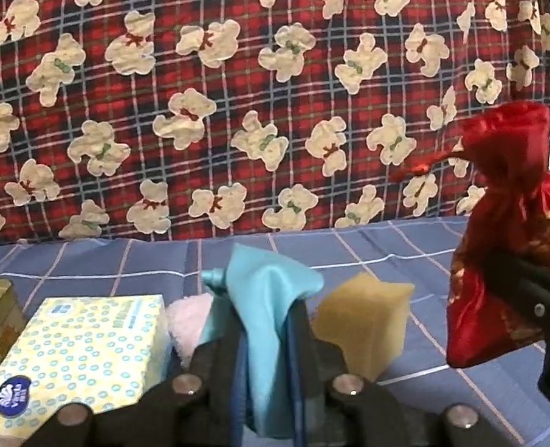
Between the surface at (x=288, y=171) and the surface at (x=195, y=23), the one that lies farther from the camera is the surface at (x=288, y=171).
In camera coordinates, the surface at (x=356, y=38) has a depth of 0.44 metres.
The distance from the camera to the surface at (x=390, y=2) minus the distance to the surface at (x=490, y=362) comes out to 0.19 metres.
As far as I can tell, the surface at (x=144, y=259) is 0.40 metres from the camera.
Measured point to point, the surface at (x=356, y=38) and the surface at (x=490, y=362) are 0.41 metres apart.
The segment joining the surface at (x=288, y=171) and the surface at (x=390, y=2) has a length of 0.28 metres.
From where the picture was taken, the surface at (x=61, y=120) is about 0.37 metres away.
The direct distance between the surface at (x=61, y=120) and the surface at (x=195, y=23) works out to 0.19 metres.
